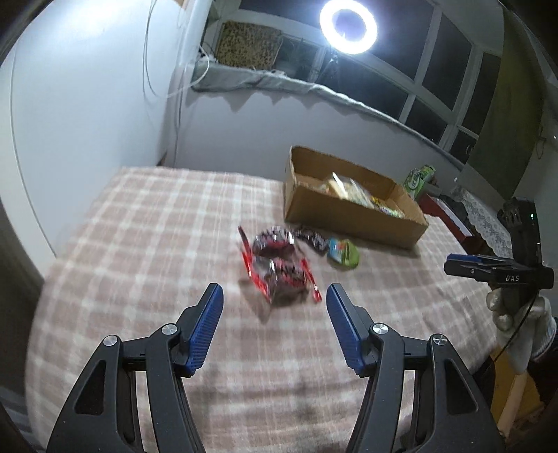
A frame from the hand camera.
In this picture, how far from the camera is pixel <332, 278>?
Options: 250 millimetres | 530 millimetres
250 millimetres
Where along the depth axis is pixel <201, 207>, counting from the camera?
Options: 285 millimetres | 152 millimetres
285 millimetres
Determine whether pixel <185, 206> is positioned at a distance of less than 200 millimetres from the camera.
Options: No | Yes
No
